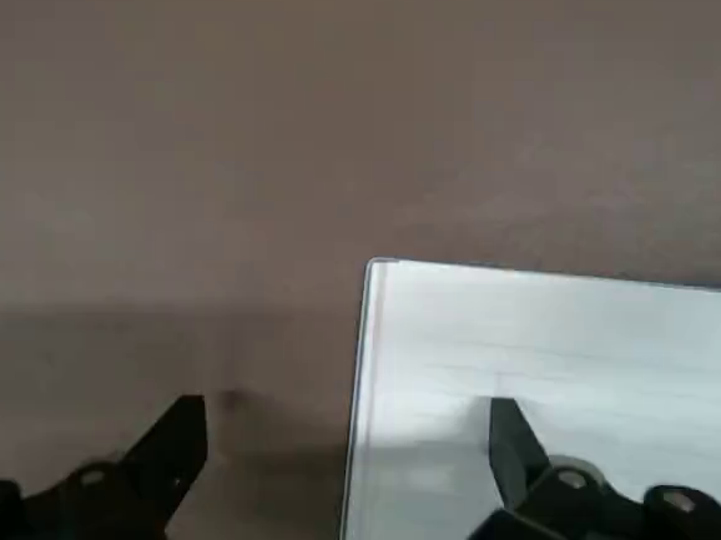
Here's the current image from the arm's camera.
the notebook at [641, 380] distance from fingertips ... 3.6 in
